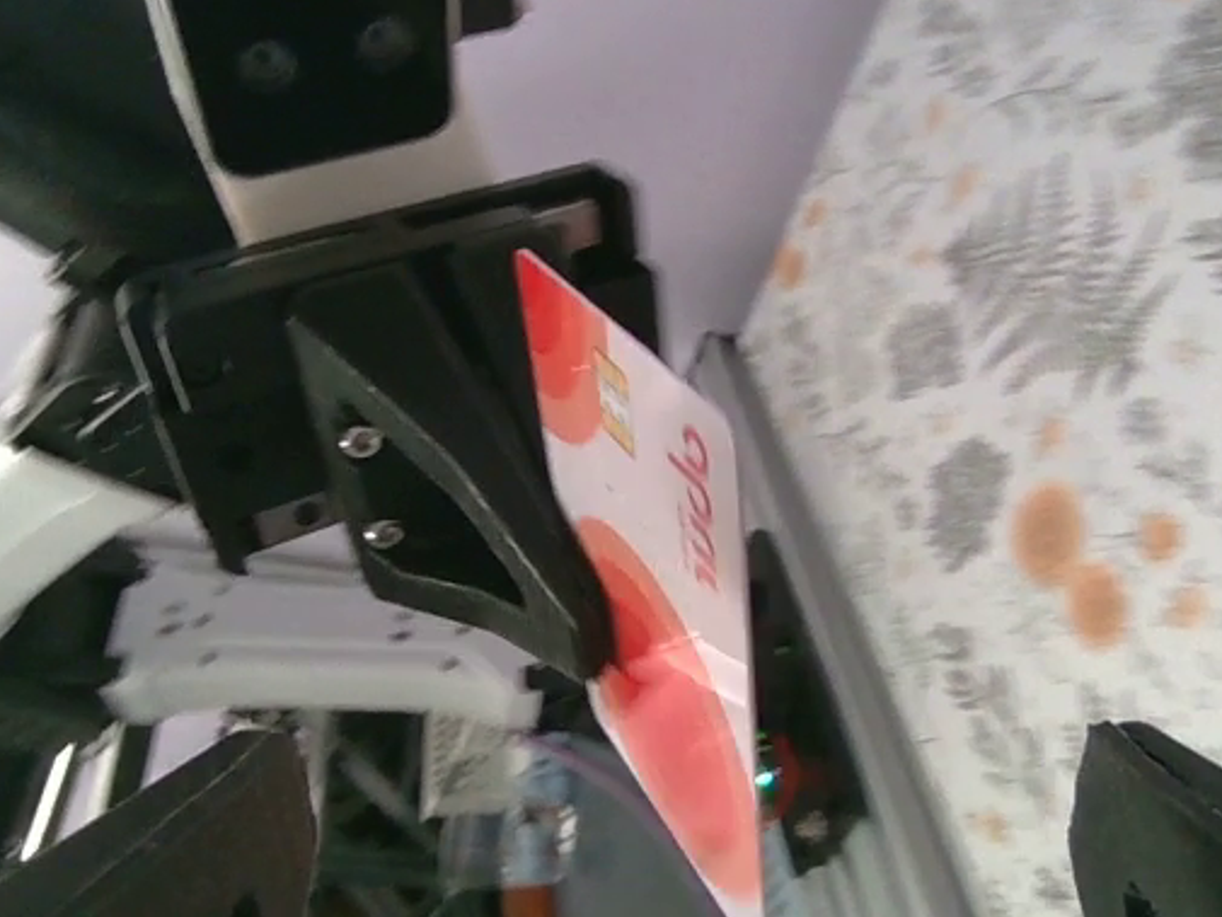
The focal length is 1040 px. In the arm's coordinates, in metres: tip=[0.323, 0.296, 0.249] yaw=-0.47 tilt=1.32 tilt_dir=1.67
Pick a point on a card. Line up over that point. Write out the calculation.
Card: at (656, 526)
Going straight down, the gripper lands: right of the image
Gap right in the image ≈ -0.012 m
Gap up in the image ≈ 0.030 m
Image right, in the arm's axes = (cos(yaw), sin(yaw)) = (cos(-0.47), sin(-0.47)) = (0.892, -0.453)
Image up, in the arm's axes = (-sin(yaw), cos(yaw)) = (0.453, 0.892)
Move = gap right × image right + gap up × image up = -0.012 × (0.892, -0.453) + 0.030 × (0.453, 0.892) = (0.003, 0.032) m
New position = tip + move = (0.323, 0.296) + (0.003, 0.032) = (0.326, 0.328) m
Distance to move = √(0.003² + 0.032²) = 0.032 m
Lined up before moving (within 0.02 m)? 0.032 ≥ 0.02, so no
